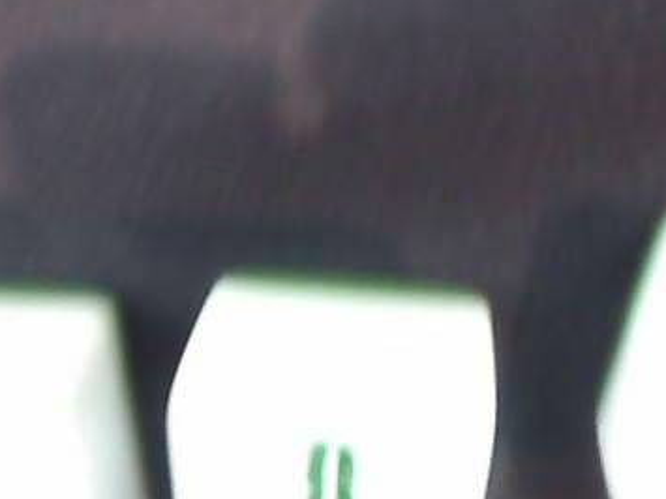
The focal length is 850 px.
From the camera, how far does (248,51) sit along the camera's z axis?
90 mm

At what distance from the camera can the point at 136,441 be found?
4.52 inches

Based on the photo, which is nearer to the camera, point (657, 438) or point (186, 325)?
point (657, 438)

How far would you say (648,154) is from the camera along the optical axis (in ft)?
0.297

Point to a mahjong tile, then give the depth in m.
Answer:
(331, 469), 0.089 m

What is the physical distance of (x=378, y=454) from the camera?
0.288 feet

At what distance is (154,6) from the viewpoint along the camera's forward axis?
8.9cm

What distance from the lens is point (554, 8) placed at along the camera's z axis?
8.3 cm

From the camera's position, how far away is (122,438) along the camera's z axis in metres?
0.109

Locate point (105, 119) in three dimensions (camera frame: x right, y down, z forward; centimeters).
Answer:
(-2.5, -1.5, 9.7)

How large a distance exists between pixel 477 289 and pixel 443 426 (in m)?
0.023

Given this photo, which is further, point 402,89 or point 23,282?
point 23,282

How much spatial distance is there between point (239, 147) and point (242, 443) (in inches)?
1.27

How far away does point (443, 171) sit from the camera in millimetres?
95

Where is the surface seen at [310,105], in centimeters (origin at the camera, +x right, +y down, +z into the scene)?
(-0.2, -1.6, 9.3)

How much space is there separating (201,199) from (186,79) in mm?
15

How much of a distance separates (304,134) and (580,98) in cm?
3.0
